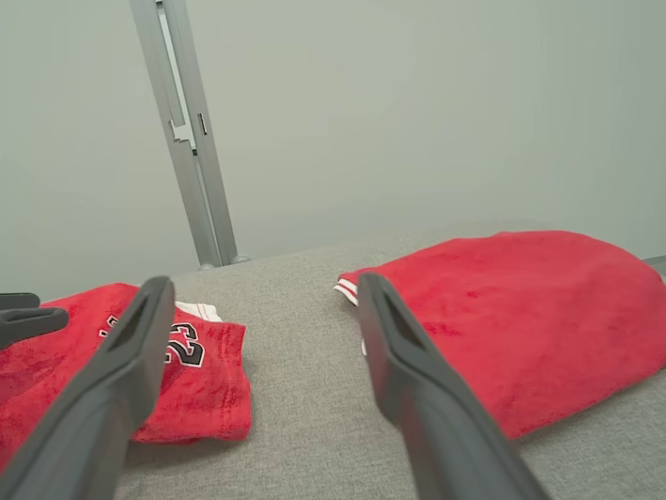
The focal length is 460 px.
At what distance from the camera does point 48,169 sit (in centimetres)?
70.8

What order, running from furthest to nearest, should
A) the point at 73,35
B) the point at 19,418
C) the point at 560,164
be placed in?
the point at 560,164 → the point at 73,35 → the point at 19,418

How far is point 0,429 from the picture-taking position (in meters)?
0.215

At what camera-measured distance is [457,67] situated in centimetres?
80.1

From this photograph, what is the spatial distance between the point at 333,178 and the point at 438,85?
22.7 centimetres

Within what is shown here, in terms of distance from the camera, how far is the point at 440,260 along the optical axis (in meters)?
0.404

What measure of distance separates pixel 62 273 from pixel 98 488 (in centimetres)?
85.7

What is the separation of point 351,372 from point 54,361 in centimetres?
19.7

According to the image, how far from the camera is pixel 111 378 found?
0.247ft

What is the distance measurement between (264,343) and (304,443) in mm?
105

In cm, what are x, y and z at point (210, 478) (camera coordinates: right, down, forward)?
(-7.0, 13.3, 25.9)

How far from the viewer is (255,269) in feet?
1.658

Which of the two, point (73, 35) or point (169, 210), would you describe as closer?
point (73, 35)

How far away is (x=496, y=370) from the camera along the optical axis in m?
0.279

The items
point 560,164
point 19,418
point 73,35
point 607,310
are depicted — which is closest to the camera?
point 19,418

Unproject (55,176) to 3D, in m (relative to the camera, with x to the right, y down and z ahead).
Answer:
(-0.468, -0.126, 0.714)

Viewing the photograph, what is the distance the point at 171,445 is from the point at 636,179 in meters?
0.978

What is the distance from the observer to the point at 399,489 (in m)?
0.255

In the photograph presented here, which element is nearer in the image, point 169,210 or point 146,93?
point 146,93

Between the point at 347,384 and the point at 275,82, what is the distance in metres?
0.569

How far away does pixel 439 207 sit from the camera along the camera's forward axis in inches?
35.28

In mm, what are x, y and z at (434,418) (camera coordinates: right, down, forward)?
(15, 26, 75)

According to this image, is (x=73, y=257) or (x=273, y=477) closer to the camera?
(x=273, y=477)
